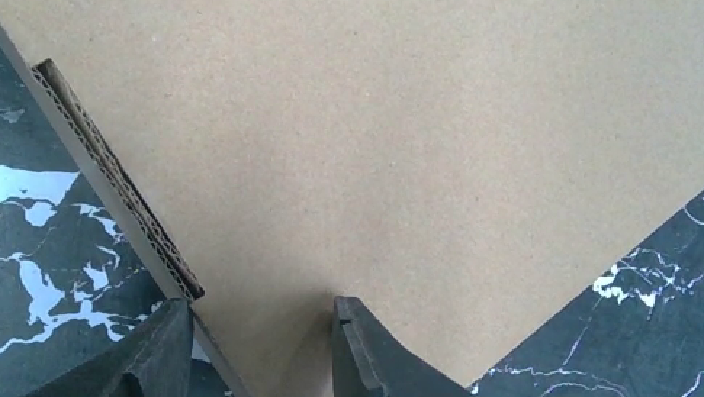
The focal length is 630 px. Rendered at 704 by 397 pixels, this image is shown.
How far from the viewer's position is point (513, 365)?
0.242 meters

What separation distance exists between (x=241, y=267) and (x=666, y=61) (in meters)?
0.135

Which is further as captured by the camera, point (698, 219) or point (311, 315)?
point (698, 219)

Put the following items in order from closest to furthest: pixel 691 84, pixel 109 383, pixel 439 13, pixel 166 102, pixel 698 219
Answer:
pixel 109 383 < pixel 166 102 < pixel 439 13 < pixel 691 84 < pixel 698 219

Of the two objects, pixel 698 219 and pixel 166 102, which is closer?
pixel 166 102

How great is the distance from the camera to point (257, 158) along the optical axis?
0.470 feet

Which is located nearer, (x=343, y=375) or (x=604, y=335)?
(x=343, y=375)

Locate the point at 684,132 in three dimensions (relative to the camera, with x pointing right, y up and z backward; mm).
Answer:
(96, 19, -193)

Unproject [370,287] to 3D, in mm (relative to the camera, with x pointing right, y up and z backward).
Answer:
(4, -22, -154)

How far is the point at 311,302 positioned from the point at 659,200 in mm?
109

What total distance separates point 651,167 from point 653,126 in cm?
1.2

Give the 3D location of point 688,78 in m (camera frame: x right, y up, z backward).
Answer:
(0.097, 0.034, -0.193)

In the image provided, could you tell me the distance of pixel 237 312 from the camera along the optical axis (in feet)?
0.465

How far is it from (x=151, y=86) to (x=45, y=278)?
8.2 centimetres

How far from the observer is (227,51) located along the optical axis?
0.140m

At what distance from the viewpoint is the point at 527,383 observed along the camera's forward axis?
0.803ft

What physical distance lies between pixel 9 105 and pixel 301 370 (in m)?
0.117

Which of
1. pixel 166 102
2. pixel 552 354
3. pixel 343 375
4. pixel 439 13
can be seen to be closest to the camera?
pixel 343 375

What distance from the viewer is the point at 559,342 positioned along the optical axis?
25.1 centimetres

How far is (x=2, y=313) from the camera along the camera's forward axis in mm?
175

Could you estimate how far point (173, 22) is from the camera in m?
0.136

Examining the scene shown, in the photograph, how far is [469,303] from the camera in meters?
0.166

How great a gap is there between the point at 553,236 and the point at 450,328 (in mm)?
39
